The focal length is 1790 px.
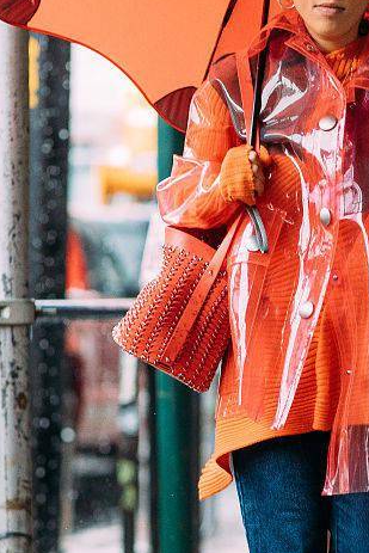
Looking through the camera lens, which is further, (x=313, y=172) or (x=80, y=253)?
(x=80, y=253)

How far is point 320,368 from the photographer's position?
3.49 meters

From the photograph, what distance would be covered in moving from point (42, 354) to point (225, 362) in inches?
208

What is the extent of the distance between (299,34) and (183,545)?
2710 mm

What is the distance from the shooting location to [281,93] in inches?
142

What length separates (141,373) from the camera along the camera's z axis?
7.63 m

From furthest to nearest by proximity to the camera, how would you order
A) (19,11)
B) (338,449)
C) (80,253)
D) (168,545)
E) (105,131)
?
(105,131) → (80,253) → (168,545) → (19,11) → (338,449)

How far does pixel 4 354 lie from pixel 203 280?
3.04 ft

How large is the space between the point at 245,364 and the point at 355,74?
0.63 meters

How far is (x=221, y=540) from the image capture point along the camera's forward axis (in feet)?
32.6

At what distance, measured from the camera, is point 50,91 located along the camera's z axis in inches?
344

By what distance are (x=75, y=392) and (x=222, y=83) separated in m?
7.07

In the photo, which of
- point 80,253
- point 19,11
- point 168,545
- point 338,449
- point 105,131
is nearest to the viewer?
point 338,449

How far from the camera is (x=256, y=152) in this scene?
11.5 ft

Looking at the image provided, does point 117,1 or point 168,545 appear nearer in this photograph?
point 117,1

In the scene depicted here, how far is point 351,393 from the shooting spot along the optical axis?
347 cm

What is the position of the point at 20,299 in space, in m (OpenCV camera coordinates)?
(-0.40, 0.06, 4.43)

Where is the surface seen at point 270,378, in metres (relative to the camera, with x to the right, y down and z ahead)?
(0.17, 0.20, 3.52)

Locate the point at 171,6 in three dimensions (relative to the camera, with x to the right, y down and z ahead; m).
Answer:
(-0.03, -0.62, 4.12)

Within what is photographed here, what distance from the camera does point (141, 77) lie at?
4.10 m

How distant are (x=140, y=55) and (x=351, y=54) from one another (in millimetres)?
655

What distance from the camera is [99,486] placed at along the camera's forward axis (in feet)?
40.8
